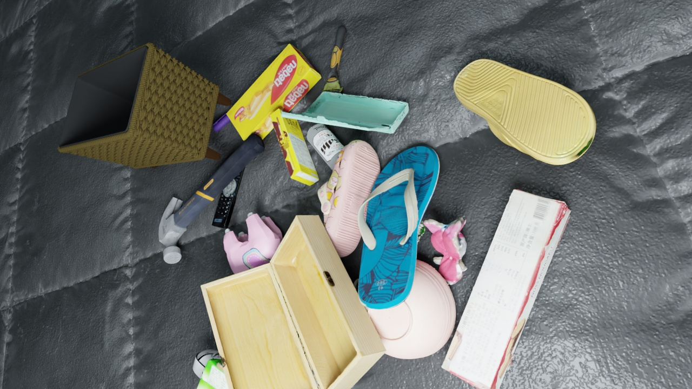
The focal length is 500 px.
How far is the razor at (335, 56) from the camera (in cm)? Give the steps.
Opposite edges: (344, 26), (329, 92)
Real size across the line of sight ≈ 13.0 cm
Size in the image = sqrt((344 - 329)^2 + (92 - 26)^2) = 68 px
Depth = focal length * real size / size in the image = 500 * 13.0 / 68 = 95.6 cm
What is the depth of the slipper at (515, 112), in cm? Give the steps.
Opposite edges: (456, 76), (591, 143)
Real size across the line of sight ≈ 22.0 cm
Size in the image = sqrt((591 - 456)^2 + (143 - 76)^2) = 151 px
Depth = focal length * real size / size in the image = 500 * 22.0 / 151 = 72.8 cm
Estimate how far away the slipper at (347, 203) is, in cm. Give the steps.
Opposite edges: (368, 143), (337, 252)
Real size across the line of sight ≈ 19.2 cm
Size in the image = sqrt((368 - 337)^2 + (252 - 143)^2) = 113 px
Depth = focal length * real size / size in the image = 500 * 19.2 / 113 = 85.0 cm
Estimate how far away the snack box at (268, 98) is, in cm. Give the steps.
Opposite edges: (307, 60), (239, 135)
Real size across the line of sight ≈ 20.5 cm
Size in the image = sqrt((307 - 239)^2 + (135 - 60)^2) = 101 px
Depth = focal length * real size / size in the image = 500 * 20.5 / 101 = 101.5 cm
